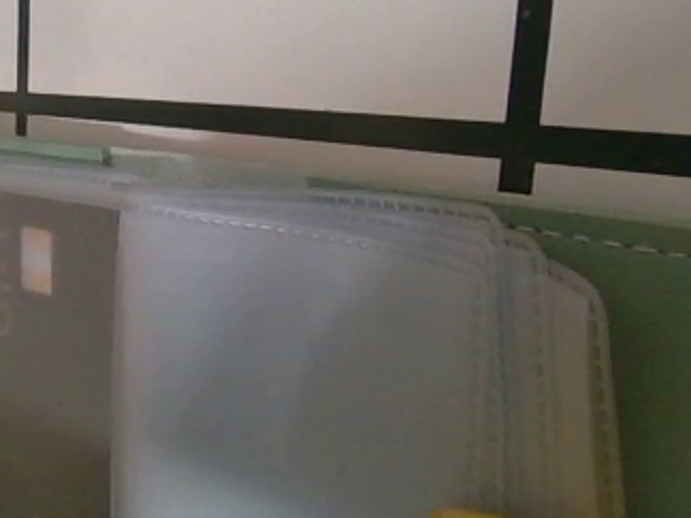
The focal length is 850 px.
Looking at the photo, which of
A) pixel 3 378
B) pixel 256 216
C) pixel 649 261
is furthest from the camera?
pixel 3 378

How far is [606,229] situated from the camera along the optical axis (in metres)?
0.089

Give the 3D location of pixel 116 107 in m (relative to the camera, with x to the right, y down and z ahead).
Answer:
(-0.038, -0.025, 0.135)

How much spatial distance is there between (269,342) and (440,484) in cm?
2.7

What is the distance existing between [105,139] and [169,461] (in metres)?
0.055

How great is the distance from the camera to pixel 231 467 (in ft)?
0.371

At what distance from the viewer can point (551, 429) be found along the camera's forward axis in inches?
3.61

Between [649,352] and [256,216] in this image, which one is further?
[256,216]

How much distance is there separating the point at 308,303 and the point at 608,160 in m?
0.038

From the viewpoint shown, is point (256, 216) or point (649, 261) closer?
point (649, 261)

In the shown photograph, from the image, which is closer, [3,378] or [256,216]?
[256,216]

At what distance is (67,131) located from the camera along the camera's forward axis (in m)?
0.144

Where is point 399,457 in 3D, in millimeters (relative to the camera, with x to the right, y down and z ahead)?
(6, 23, 100)

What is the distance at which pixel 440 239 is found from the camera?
96 millimetres

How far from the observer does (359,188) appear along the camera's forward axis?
10.7cm

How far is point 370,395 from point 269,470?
1.9cm

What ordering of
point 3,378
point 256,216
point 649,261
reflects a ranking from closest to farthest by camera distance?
1. point 649,261
2. point 256,216
3. point 3,378

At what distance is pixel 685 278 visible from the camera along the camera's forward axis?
3.34 inches

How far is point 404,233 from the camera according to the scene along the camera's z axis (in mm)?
98

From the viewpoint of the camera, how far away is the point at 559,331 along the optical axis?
0.297 feet

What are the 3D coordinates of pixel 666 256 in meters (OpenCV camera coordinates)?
(0.031, 0.000, 0.086)

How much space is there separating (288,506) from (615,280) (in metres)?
0.050

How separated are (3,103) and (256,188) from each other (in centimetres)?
7.3
